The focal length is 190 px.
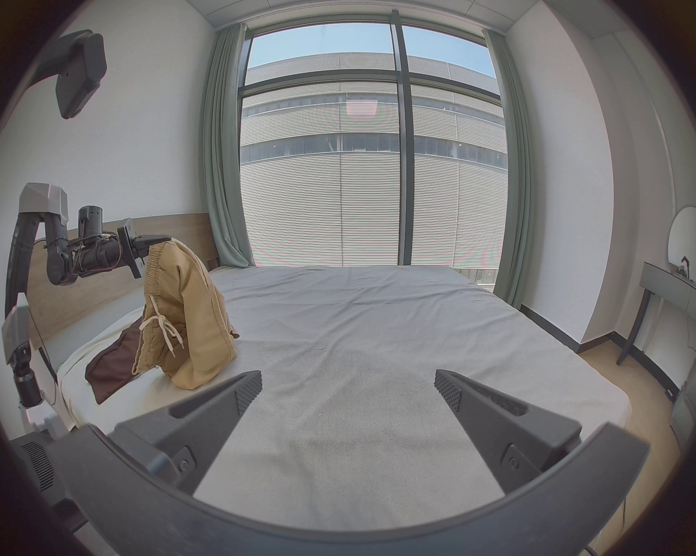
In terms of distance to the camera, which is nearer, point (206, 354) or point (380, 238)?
point (206, 354)

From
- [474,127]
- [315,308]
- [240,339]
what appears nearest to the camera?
[240,339]

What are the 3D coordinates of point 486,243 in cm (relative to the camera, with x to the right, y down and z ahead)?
(122.0, -30.9, 140.5)

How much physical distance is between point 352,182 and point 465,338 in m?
1.347

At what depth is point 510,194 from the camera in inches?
45.85

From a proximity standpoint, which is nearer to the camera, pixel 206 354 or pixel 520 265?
pixel 206 354

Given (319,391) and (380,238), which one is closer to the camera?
(319,391)

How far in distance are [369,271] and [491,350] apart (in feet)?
3.029

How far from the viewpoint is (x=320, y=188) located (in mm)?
1415

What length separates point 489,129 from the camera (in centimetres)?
112.3

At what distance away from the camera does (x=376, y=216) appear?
149.0cm

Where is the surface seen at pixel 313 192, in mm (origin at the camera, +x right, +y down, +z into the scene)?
(-279, -690, 1420)

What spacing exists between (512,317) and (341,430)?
2.611 ft

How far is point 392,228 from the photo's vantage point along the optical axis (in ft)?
4.982

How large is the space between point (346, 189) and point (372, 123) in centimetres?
62.0

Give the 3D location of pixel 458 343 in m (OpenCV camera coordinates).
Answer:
(0.344, 0.203, 0.515)

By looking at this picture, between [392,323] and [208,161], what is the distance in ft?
5.662

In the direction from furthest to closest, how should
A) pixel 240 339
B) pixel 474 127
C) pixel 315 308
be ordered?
pixel 474 127, pixel 315 308, pixel 240 339

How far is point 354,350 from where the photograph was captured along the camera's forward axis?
1.701ft

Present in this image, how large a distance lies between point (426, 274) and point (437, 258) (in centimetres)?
36.6

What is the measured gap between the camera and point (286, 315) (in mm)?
716

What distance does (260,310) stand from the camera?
75.5 cm

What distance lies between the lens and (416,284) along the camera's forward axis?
1.029 meters
